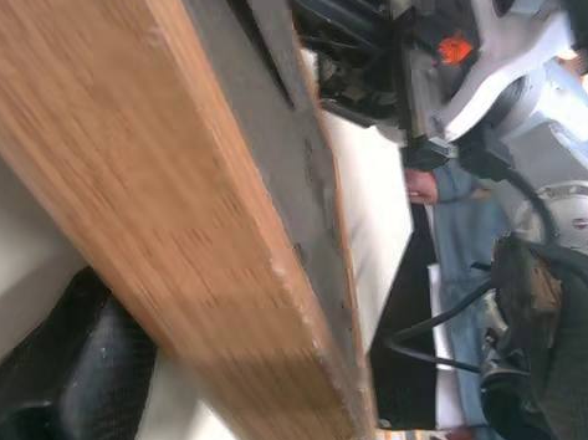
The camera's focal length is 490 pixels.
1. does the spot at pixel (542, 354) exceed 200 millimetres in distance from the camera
no
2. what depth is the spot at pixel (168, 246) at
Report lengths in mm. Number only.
61
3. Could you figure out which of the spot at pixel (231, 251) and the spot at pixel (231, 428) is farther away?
spot at pixel (231, 428)
